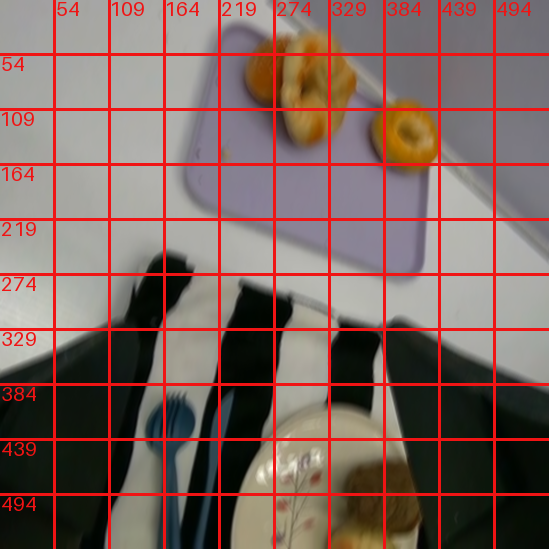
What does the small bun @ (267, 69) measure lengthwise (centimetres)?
6.2
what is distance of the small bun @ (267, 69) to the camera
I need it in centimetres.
44.7
